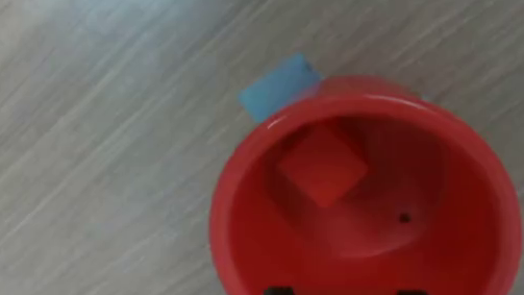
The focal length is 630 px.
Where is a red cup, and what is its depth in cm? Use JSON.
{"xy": [397, 187], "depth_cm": 26.5}
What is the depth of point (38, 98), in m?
0.289
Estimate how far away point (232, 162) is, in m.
0.205
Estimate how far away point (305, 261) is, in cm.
26.4
